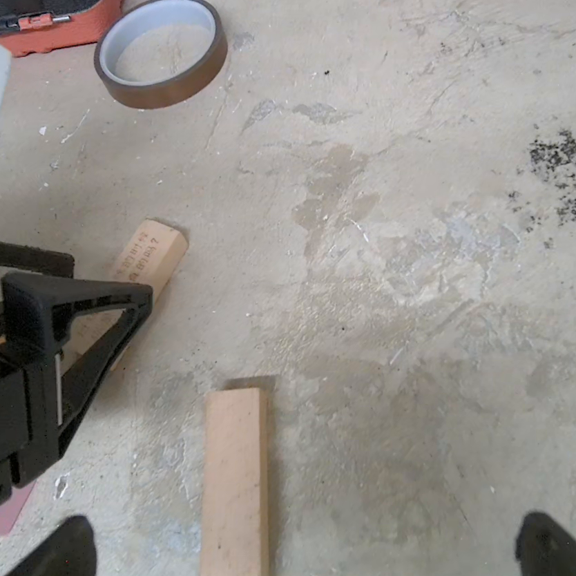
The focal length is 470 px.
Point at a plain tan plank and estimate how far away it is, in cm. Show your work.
Location: (235, 489)
Opposite edges: (202, 490), (271, 490)
Apparent size = 271 - 202 = 69 px
Physical size ≈ 2.9 cm
Depth = focal length × physical size / apparent size = 470 × 2.9 / 69 = 19.8 cm
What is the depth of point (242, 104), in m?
0.31
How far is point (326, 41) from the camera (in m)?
0.32
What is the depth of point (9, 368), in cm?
14.5
